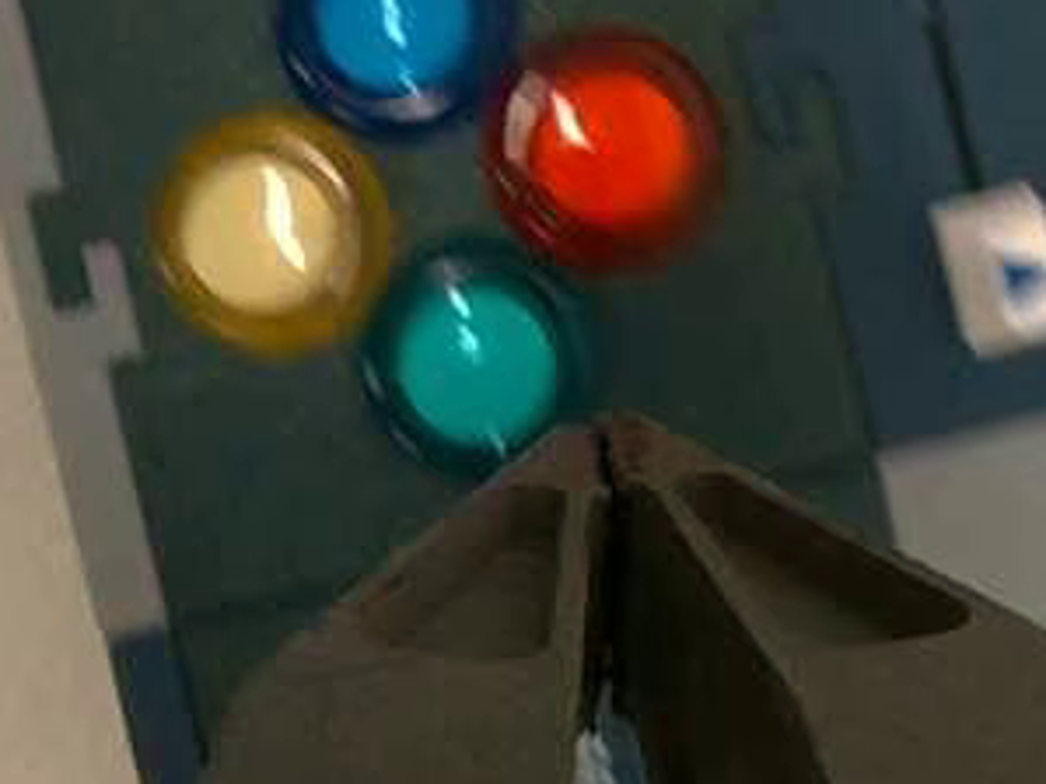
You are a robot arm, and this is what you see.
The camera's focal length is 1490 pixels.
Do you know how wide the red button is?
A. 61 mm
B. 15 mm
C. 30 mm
C
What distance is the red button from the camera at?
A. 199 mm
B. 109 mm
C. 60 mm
A
